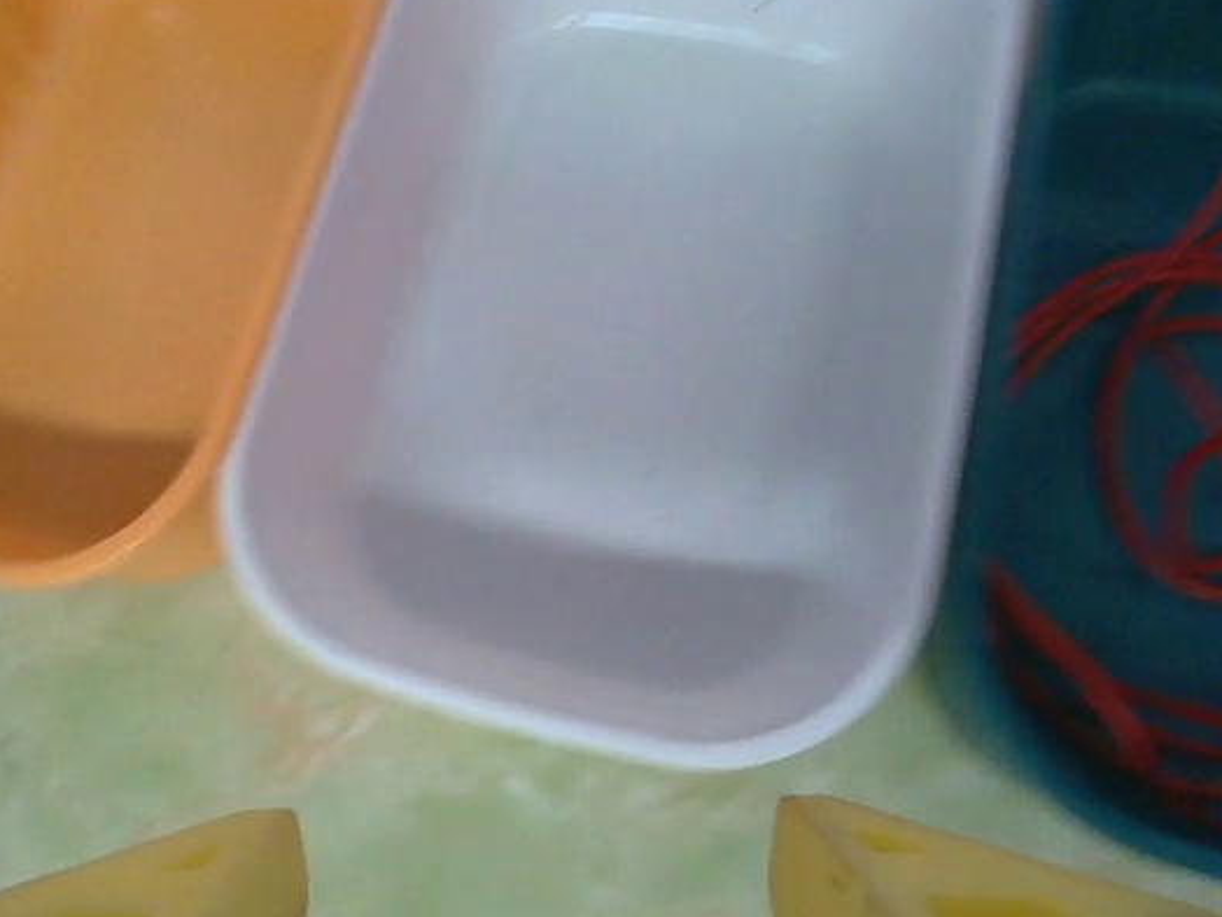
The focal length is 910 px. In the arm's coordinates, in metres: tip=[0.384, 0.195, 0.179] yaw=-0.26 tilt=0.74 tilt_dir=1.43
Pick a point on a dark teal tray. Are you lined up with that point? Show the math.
Dark teal tray: at (1078, 213)
Going straight down, the gripper lands at: (600, 798)
Gap right in the picture ~ 0.153 m
Gap up in the picture ~ 0.166 m
Picture right, in the arm's axes = (cos(yaw), sin(yaw)) = (cos(-0.26), sin(-0.26)) = (0.966, -0.257)
Picture up, in the arm's axes = (-sin(yaw), cos(yaw)) = (0.257, 0.966)
Move = gap right * picture right + gap up * picture up = 0.153 * (0.966, -0.257) + 0.166 * (0.257, 0.966) = (0.190, 0.121) m
Goal = tip + move = (0.384, 0.195) + (0.190, 0.121) = (0.574, 0.316) m
Distance to move = sqrt(0.190**2 + 0.121**2) = 0.225 m
Lined up (within 0.02 m)? 0.225 >= 0.02, so no
